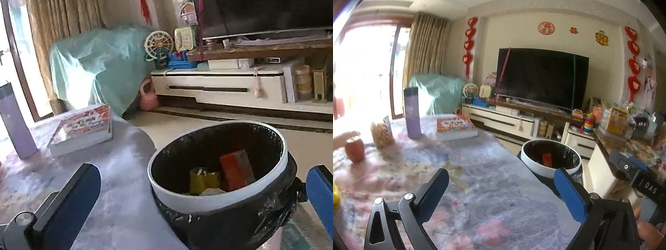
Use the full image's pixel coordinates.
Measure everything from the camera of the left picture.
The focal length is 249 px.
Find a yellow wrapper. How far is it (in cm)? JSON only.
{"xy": [203, 180], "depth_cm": 38.3}
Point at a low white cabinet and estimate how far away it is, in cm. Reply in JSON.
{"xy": [237, 88], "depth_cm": 151.3}
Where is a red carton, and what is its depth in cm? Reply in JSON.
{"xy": [237, 168], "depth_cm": 38.2}
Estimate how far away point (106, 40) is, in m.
2.068
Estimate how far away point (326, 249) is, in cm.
40.0
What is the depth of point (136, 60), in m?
1.936
